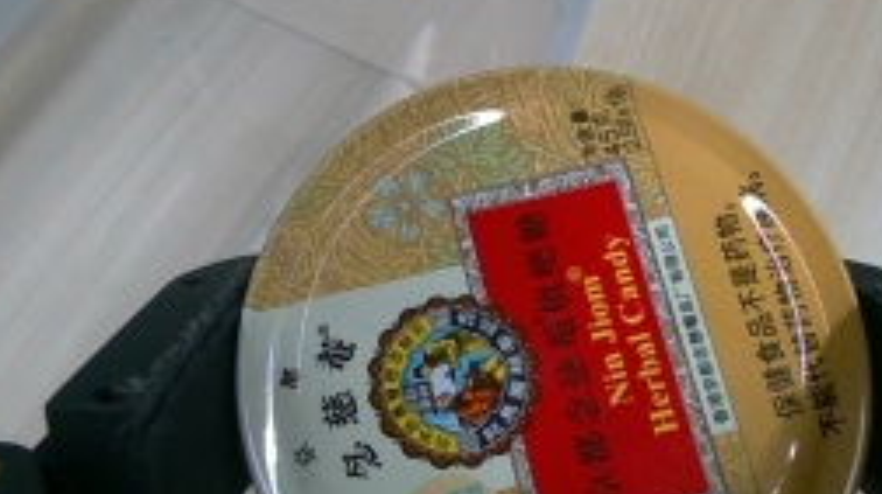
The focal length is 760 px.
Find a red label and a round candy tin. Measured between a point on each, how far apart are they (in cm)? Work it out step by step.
Red label: at (610, 439), depth ≈ 7.9 cm
Round candy tin: at (558, 362), depth ≈ 8.0 cm
Offset across the image ≈ 0.9 cm
Depth offset = 8.0 - 7.9 = 0.1 cm
Distance = √(offset across the image² + depth offset²) = √(0.9² + 0.1²) = 0.9 cm
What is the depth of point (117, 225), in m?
0.260
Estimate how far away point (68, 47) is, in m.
0.285
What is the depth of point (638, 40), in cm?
29.3
